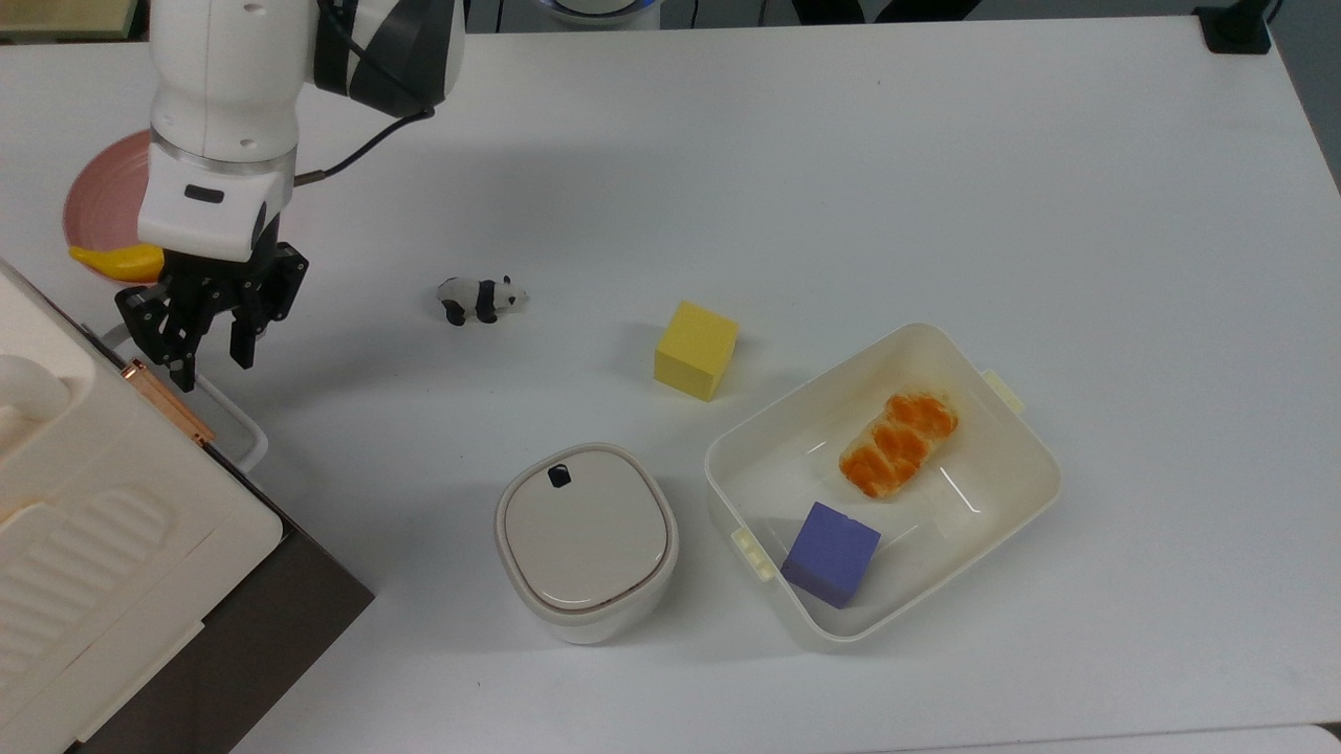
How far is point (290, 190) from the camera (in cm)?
63.2
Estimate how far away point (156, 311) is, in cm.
65.3
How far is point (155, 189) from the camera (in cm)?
56.1
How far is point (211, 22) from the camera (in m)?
0.51
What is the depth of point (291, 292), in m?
0.74
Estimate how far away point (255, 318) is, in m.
0.73
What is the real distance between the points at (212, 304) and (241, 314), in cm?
6.9
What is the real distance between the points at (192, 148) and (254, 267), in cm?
10.6
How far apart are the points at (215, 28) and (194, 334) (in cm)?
24.8
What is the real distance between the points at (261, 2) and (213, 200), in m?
0.12
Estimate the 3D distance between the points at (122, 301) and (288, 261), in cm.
12.2
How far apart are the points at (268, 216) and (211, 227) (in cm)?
4.9
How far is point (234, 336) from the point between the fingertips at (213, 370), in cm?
3.1
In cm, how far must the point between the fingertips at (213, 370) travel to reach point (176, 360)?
5.0
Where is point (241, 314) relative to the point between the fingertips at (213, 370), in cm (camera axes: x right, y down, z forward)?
2.7, -4.4, -1.0
